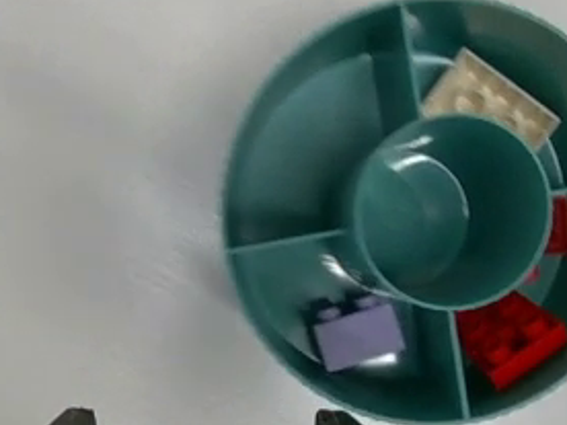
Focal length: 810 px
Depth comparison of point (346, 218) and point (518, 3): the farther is point (518, 3).
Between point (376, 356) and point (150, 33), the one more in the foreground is point (376, 356).
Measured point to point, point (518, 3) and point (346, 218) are one hundred fifty-nine millimetres apart.
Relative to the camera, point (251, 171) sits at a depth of three hundred fifty millimetres.
